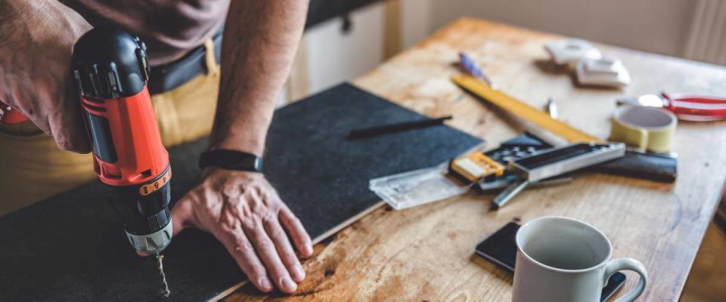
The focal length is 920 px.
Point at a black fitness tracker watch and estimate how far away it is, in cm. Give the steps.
Position in the image: (231, 160)
Opposite edges: (199, 157), (262, 163)
Size in pixels = sqrt((262 - 199)**2 + (163 - 157)**2) = 63 px
Physical size ~ 7.5 cm
Distance = focal length * physical size / size in pixels = 920 * 7.5 / 63 = 109.5 cm
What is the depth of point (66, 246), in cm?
101.8
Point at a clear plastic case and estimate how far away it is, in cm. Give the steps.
Position in the image: (417, 187)
Opposite edges: (371, 190), (470, 185)
Size in pixels = sqrt((470 - 371)**2 + (190 - 185)**2) = 99 px
Physical size ~ 11.9 cm
Distance = focal length * physical size / size in pixels = 920 * 11.9 / 99 = 110.6 cm
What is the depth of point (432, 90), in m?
1.369
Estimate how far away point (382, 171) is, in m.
1.144
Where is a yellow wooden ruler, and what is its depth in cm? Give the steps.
Position in the image: (522, 109)
Opposite edges: (451, 78), (604, 141)
Size in pixels = sqrt((604 - 451)**2 + (141 - 78)**2) = 165 px
Physical size ~ 23.1 cm
Distance = focal length * physical size / size in pixels = 920 * 23.1 / 165 = 128.8 cm
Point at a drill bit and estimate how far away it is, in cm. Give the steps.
Position in the image: (163, 276)
Opposite edges: (159, 254), (166, 297)
Size in pixels = sqrt((166 - 159)**2 + (297 - 254)**2) = 44 px
Physical size ~ 4.5 cm
Distance = focal length * physical size / size in pixels = 920 * 4.5 / 44 = 94.1 cm
